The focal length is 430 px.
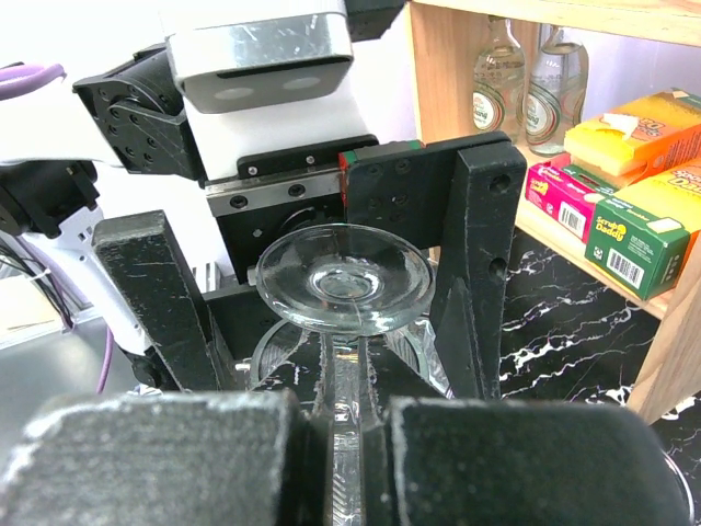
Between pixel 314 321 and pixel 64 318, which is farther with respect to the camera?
pixel 64 318

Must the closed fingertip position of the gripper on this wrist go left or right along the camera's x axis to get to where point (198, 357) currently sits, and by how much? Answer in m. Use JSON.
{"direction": "left", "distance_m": 0.051}

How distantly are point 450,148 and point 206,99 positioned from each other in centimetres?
7.7

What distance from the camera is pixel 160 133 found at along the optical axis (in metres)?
0.211

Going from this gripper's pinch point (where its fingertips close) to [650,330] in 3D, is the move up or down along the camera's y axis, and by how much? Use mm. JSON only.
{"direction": "down", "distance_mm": 67}

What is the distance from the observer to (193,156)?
0.211 m

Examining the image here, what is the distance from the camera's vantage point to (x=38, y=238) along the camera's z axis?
40.9cm

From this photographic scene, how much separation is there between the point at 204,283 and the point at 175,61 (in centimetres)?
80.2

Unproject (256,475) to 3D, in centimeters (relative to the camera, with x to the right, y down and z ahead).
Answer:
(-0.9, 1.8, 3.7)

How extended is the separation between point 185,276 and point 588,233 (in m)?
0.401

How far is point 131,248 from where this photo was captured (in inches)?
4.78

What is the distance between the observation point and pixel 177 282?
0.132 m

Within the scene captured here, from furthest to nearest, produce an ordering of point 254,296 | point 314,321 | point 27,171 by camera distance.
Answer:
point 27,171, point 254,296, point 314,321

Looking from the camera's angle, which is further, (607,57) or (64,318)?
(64,318)

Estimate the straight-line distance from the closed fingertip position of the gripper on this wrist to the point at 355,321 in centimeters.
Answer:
3.0

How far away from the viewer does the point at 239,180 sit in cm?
14.5

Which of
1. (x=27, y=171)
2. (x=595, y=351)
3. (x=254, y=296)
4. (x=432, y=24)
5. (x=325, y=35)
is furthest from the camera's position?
(x=595, y=351)

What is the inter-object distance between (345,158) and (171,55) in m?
0.063

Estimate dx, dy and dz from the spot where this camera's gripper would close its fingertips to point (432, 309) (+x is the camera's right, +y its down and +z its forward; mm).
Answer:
(37, 0, 47)

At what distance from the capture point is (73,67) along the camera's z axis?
629mm

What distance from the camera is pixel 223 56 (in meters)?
0.091

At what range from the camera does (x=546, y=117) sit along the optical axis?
52.5 cm

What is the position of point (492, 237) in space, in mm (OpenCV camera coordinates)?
(49, -11, 152)

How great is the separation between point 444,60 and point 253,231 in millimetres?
490

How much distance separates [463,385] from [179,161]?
17.3 centimetres

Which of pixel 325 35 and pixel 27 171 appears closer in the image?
pixel 325 35

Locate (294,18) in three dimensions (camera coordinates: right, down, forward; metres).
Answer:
(-0.013, -0.054, 0.092)
